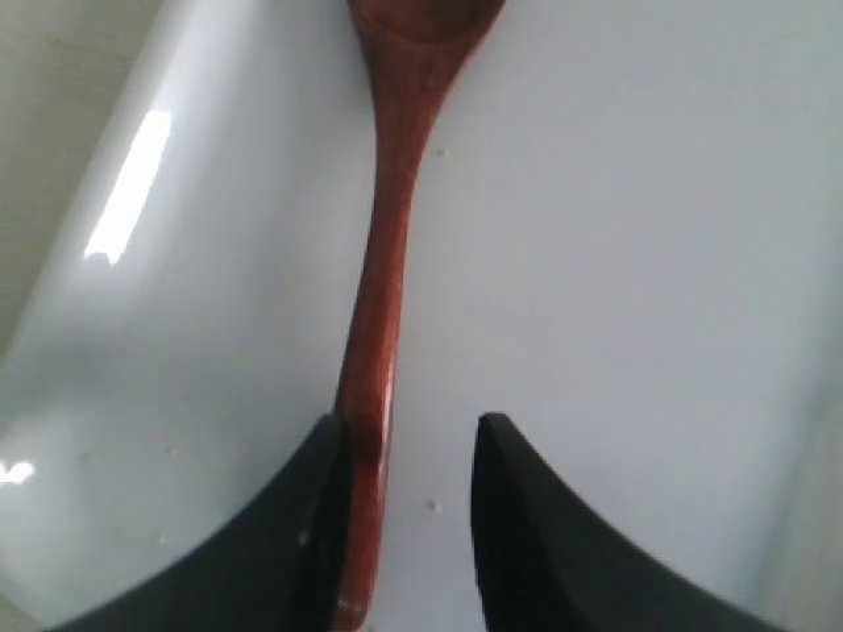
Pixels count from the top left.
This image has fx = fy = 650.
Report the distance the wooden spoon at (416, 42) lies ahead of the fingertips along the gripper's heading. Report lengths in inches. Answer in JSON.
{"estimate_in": 2.1}

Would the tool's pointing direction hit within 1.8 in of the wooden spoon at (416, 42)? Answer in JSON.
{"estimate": false}

